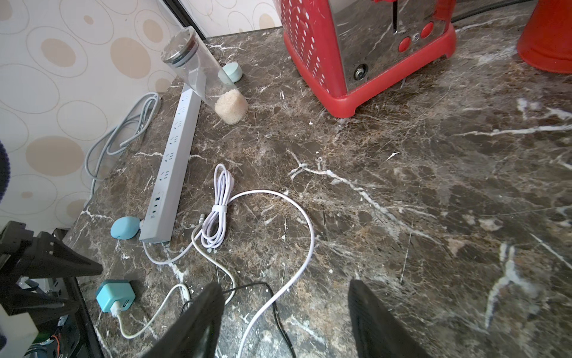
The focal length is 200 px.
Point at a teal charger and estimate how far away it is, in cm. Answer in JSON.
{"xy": [116, 290], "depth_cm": 32.8}
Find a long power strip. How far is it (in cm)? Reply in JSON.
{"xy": [164, 204], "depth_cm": 36.6}
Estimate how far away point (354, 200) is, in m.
0.254
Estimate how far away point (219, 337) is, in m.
0.257
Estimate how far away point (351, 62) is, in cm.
23.9
